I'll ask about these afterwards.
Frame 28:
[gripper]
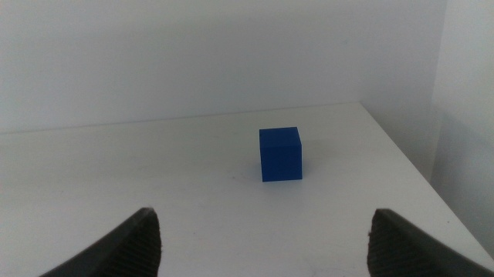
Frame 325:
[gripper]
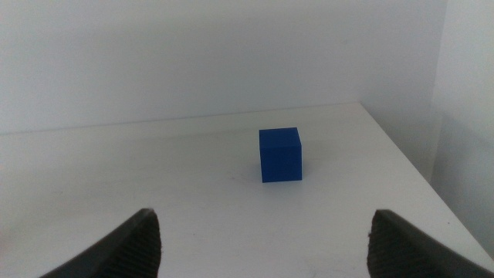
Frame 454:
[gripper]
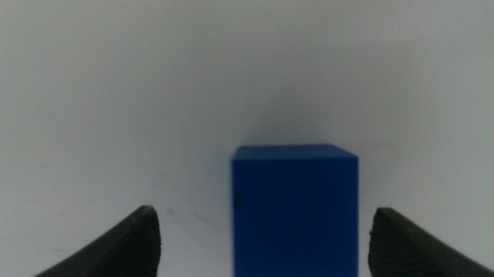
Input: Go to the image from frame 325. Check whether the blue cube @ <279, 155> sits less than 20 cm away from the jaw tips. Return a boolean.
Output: false
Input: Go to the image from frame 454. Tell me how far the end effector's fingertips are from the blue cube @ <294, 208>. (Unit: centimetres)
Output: 2.2
